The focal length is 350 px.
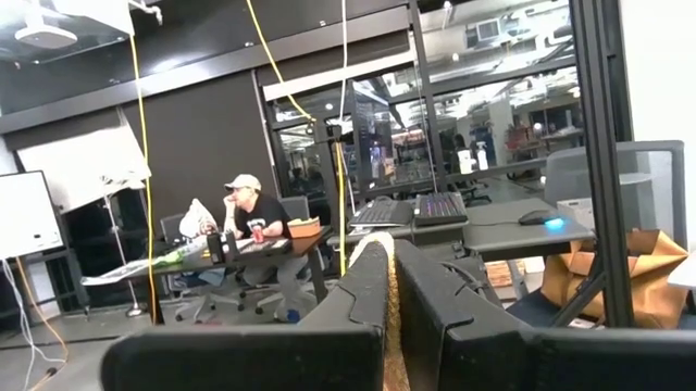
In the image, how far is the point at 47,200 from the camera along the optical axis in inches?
150.83

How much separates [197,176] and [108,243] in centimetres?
138.0

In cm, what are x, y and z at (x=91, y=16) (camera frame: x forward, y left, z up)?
(273.1, 203.5, 143.1)

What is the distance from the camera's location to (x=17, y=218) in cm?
361.2

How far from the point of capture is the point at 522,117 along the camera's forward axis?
11.065ft

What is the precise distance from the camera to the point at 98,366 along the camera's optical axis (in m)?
2.755

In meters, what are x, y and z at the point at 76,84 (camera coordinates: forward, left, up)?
(3.670, 2.896, 1.212)

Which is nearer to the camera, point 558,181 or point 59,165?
point 558,181

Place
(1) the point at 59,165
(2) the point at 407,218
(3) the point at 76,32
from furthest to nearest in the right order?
1. (1) the point at 59,165
2. (3) the point at 76,32
3. (2) the point at 407,218

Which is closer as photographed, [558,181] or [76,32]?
[558,181]

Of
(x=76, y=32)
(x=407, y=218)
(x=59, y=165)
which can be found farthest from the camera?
(x=59, y=165)

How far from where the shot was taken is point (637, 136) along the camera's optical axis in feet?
9.538

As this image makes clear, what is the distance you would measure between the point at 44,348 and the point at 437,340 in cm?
460.6

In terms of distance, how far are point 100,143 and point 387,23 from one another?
324.1 cm

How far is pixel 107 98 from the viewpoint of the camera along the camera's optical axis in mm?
3652

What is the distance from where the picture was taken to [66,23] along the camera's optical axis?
2.683 m

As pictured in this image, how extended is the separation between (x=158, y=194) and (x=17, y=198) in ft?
4.819

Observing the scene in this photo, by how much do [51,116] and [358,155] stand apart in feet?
13.675

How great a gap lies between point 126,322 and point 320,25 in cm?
356.0

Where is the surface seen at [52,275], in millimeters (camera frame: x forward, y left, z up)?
(4126, 3540, -909)

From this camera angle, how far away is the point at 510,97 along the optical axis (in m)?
3.369

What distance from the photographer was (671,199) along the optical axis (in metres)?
1.197

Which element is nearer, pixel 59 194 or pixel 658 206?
pixel 658 206
